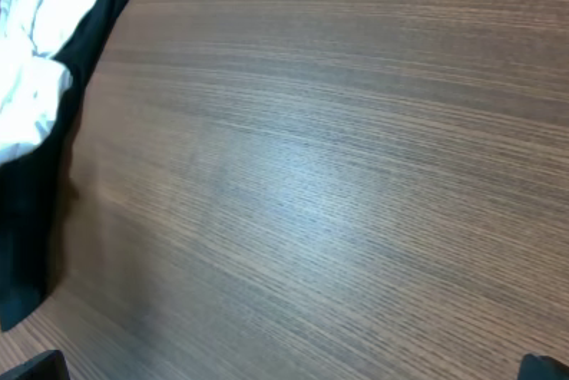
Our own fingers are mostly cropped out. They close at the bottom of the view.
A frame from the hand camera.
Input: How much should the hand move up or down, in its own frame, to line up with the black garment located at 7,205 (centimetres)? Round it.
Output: Down by 11 cm.
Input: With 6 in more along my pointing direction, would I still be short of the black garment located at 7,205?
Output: Yes.
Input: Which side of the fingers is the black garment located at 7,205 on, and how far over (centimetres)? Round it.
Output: Left by 28 cm.
